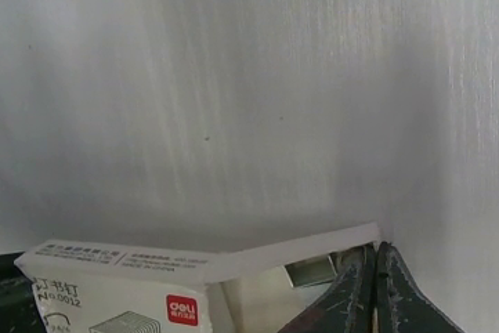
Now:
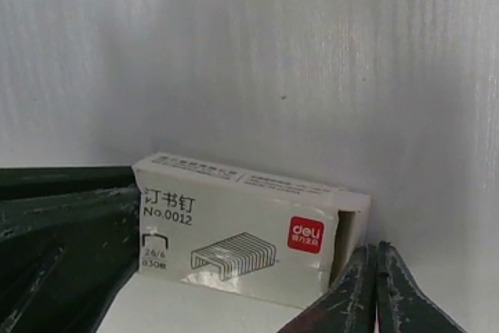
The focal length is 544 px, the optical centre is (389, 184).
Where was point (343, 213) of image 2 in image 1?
moved
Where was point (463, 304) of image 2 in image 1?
hidden
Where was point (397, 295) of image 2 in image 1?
on the gripper
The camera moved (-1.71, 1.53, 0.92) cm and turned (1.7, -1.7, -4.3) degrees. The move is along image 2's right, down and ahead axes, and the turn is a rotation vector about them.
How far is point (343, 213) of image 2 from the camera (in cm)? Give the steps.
Match in image 1: it moved, so can't triangulate
Depth ≈ 13.7 cm
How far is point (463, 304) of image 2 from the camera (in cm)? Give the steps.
Match in image 1: hidden, so can't triangulate
Depth ≈ 15.1 cm
